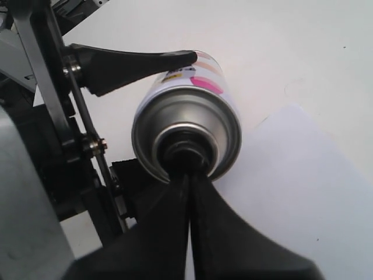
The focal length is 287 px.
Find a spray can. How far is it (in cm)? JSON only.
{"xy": [192, 111], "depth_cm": 13.9}
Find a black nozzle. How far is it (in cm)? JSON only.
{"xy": [186, 153], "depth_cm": 13.0}
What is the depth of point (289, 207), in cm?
23.5
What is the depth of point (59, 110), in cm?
14.8
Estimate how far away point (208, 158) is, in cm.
13.7
